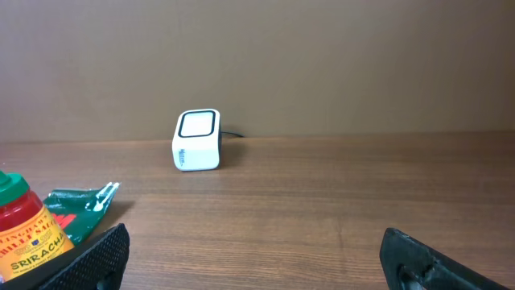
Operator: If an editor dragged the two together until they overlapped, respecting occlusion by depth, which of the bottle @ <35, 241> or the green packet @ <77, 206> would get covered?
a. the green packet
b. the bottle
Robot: a. the green packet
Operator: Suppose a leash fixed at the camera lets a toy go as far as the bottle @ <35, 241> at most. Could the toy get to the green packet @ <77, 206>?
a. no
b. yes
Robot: a. no
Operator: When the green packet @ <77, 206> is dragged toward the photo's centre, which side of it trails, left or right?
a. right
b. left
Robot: b. left
